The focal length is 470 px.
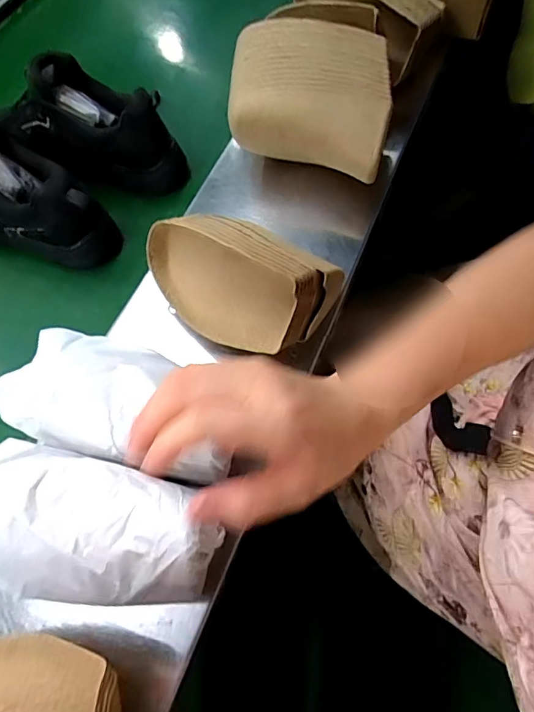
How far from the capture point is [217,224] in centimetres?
47.0

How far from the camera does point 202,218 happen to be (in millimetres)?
481

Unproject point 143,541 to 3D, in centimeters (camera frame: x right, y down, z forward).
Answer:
(-8.6, 13.0, 34.4)

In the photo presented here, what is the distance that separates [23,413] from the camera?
41.2 centimetres

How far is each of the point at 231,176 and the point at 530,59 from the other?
2.899 feet

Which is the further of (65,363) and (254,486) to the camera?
(65,363)

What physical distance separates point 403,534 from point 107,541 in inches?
14.14

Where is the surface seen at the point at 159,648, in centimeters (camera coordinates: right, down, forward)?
(-9.1, 24.8, 42.1)

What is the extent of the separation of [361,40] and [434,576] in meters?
0.637

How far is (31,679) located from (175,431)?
0.319 m

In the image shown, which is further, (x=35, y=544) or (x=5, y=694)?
(x=5, y=694)

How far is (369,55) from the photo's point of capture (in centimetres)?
53.6

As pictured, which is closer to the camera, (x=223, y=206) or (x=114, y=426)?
(x=114, y=426)

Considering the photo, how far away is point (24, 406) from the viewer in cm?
40.8

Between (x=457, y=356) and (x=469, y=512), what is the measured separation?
0.762 ft

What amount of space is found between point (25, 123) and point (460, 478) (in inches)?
27.44

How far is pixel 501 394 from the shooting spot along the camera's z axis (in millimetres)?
498

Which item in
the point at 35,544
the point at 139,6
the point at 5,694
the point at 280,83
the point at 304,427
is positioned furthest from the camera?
the point at 139,6

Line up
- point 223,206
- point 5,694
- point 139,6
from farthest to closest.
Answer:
1. point 139,6
2. point 223,206
3. point 5,694

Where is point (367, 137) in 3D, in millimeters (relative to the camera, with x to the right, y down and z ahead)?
(115, -250, 509)

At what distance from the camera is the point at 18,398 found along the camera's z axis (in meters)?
0.412

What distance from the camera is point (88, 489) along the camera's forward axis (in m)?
0.370

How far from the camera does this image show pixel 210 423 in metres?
0.226
